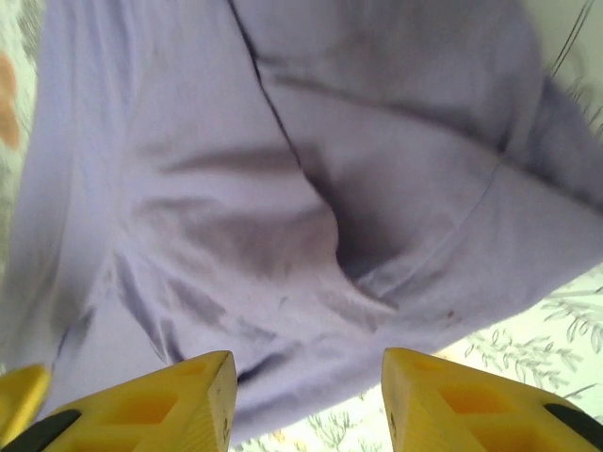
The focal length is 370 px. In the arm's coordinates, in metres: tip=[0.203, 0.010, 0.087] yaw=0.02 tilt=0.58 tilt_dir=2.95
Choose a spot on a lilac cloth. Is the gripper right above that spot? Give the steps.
Lilac cloth: pixel (236, 153)
Where the gripper would land: (404, 259)
Offset right in the picture ≈ -0.088 m
Offset up in the picture ≈ 0.040 m
Picture right, in the arm's axes = (cos(yaw), sin(yaw)) = (cos(0.02), sin(0.02)) = (1.000, 0.020)
Picture up, in the arm's axes = (-sin(yaw), cos(yaw)) = (-0.020, 1.000)
Move = offset right × picture right + offset up × picture up = -0.088 × (1.000, 0.020) + 0.040 × (-0.020, 1.000) = (-0.089, 0.038) m
Target = tip + move = (0.203, 0.010) + (-0.089, 0.038) = (0.114, 0.048) m
Distance to move = √((-0.089)² + 0.038²) = 0.097 m
Lined up (within 0.02 m)? 0.097 ≥ 0.02, so no
